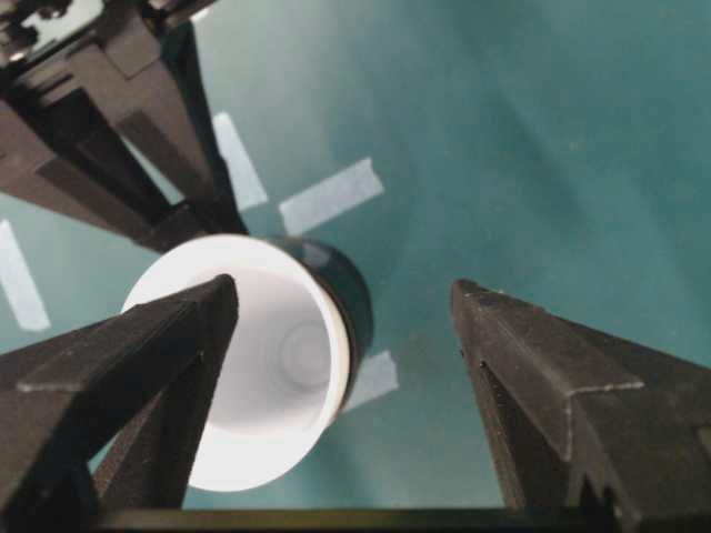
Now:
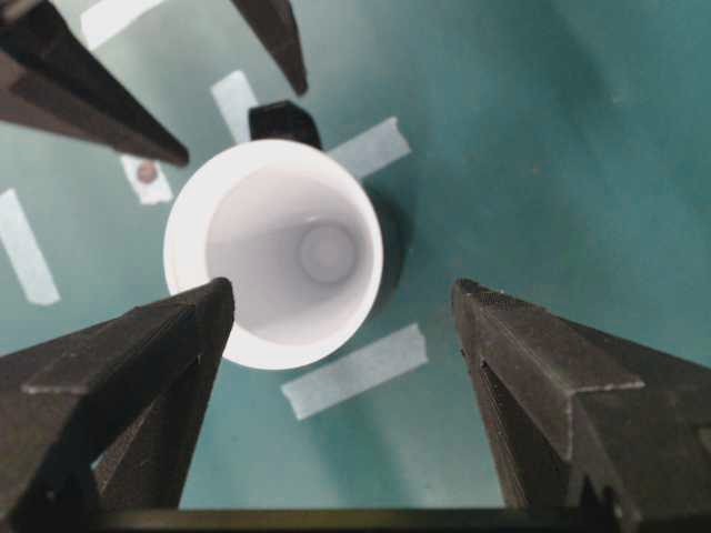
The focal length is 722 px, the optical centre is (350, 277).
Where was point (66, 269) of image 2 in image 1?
[57, 297]
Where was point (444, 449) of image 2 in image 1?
[414, 470]
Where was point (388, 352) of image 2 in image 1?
[361, 378]
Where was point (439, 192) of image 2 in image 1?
[410, 229]
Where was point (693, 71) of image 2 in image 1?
[642, 120]
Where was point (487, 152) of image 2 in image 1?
[454, 192]
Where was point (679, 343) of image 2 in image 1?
hidden
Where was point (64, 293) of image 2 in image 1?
[54, 321]
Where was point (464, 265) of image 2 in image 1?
[433, 297]
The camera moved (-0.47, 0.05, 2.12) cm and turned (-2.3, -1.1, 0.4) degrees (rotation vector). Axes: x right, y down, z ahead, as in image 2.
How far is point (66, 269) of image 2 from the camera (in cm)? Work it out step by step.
Same point in image 1: (57, 297)
Lens distortion: small
Without the rotation = (57, 297) rotated by (2.3, 1.1, -0.4) degrees = (73, 270)
Parallax in x = 73 - 66 = 7 px, too small to triangulate
Depth by eye ≈ 35.3 cm
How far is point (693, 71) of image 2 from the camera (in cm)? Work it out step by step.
Same point in image 1: (642, 120)
Lens distortion: small
Without the rotation = (642, 120) rotated by (2.3, 1.1, -0.4) degrees = (660, 86)
Parallax in x = 660 - 693 = -33 px
Pixels from centre = 660 - 350 = 310 px
Depth = (focal length × move right - pixels from centre × move ahead) / parallax = (722 × (-0.47) - 310 × 2.12) / (-33) = (-339.34 - 657.2) / (-33) = -996.54 / (-33) = 30.2 cm
